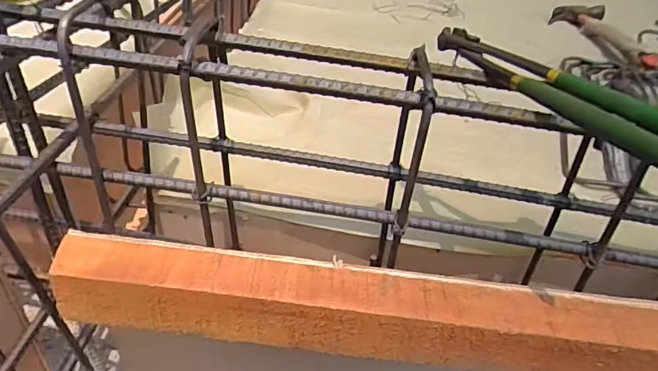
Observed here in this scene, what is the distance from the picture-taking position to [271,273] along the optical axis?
14.64 inches

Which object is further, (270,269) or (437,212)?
(437,212)

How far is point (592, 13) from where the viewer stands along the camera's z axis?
0.968 meters

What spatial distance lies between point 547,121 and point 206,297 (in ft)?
0.871

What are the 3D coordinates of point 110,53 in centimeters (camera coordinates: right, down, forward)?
(-15.0, -9.0, 33.7)

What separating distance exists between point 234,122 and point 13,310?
321 mm

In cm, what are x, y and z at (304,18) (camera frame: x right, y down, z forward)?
(-4.5, -30.4, 90.8)

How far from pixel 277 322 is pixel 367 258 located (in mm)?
175

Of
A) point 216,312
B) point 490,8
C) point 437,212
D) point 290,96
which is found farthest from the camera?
point 490,8

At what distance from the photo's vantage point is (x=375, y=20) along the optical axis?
0.928 metres

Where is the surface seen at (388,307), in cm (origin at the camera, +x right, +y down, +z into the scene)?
(4.3, 8.8, 35.8)

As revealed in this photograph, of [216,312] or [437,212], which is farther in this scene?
[437,212]

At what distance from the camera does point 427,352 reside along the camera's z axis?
37.8 centimetres

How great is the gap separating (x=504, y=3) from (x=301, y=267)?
2.916 feet

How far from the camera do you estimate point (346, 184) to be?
1.786 ft

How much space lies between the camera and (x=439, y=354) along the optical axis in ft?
1.239

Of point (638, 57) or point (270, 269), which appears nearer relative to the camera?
point (270, 269)

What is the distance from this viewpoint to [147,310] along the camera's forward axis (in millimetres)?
370

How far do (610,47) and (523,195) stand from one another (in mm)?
584

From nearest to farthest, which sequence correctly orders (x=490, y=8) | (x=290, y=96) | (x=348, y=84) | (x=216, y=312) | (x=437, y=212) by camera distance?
(x=348, y=84) → (x=216, y=312) → (x=437, y=212) → (x=290, y=96) → (x=490, y=8)

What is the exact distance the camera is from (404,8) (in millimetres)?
988

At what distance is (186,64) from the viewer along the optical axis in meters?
0.327

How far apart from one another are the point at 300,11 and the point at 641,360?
787 mm
